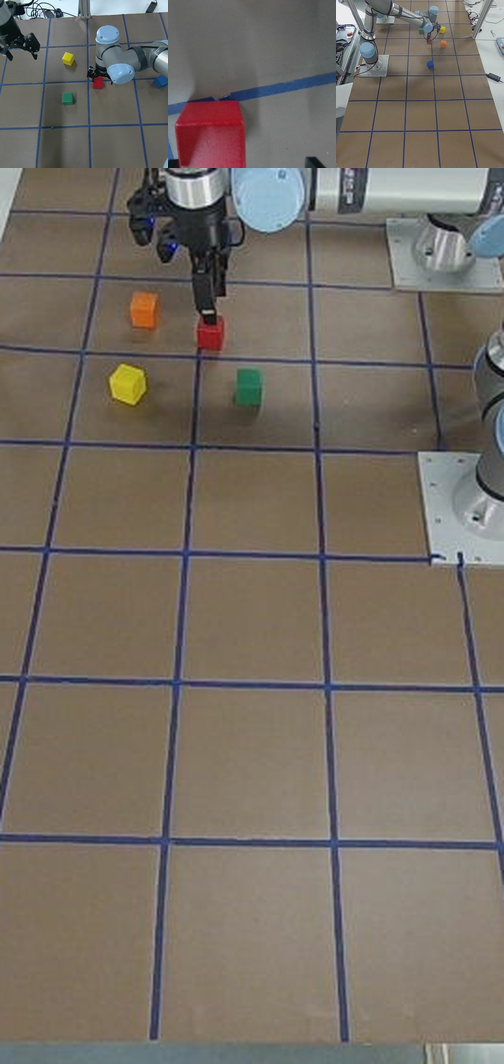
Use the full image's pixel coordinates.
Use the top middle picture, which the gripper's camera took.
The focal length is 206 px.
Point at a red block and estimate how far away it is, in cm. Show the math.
Location: (211, 143)
Edges: (177, 142), (244, 139)
Size in the image = √((244 - 177)² + (142 - 139)²) = 67 px
Physical size ≈ 4.9 cm
Depth = focal length × physical size / size in the image = 206 × 4.9 / 67 = 15.1 cm
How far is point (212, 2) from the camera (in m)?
0.171
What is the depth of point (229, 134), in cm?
14.6
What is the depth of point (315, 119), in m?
0.196
